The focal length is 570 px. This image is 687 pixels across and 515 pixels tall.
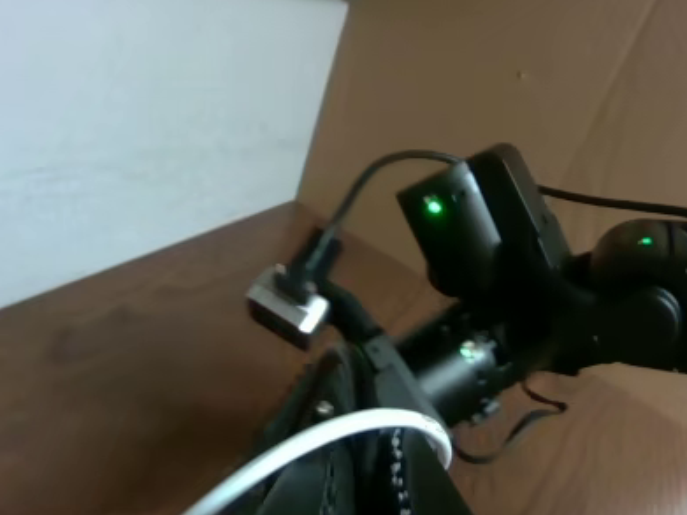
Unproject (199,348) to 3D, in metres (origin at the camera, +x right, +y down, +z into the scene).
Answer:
(-0.164, 0.105, 0.660)

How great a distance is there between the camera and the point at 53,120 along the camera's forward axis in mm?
560

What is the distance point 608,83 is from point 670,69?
74 mm

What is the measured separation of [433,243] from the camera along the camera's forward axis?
29.9 centimetres

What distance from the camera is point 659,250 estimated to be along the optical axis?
0.838 feet

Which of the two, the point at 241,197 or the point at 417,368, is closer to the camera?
the point at 417,368

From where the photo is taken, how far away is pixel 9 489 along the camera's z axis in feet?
1.502

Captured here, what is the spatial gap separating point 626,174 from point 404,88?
352mm

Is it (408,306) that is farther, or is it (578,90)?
(408,306)

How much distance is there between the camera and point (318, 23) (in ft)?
2.807

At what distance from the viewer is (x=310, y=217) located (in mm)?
1034

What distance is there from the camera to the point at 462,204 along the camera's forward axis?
0.286 m

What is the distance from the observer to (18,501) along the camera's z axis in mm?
452

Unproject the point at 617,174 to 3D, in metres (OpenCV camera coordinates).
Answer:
(0.384, -0.116, 0.782)

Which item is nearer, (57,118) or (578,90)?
(57,118)

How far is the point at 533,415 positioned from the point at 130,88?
62.9 centimetres

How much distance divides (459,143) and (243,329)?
0.436 m

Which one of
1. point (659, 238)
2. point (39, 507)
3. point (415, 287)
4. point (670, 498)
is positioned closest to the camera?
point (659, 238)

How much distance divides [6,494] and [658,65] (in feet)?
2.759

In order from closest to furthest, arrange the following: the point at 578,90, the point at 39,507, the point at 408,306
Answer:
1. the point at 39,507
2. the point at 578,90
3. the point at 408,306

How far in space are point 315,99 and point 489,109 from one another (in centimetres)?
29.2

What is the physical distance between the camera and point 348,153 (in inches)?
38.63

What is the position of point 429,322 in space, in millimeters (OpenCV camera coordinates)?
(47, 35, 309)
